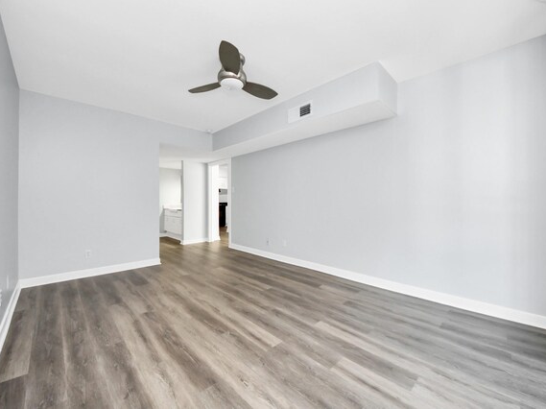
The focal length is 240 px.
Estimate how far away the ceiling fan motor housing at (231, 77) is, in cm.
232.2
